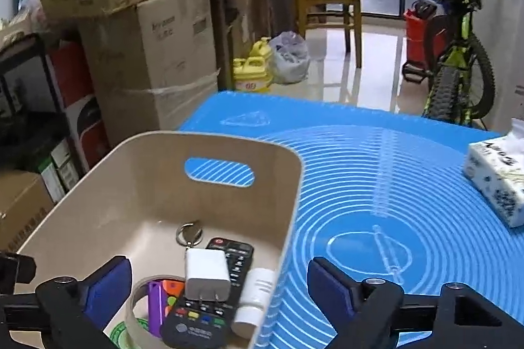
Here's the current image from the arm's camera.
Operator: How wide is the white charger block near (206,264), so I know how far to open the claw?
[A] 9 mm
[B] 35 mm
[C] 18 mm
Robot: B
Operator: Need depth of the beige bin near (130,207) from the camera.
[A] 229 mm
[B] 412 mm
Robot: B
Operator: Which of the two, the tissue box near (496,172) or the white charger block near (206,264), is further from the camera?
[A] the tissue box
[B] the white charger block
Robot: A
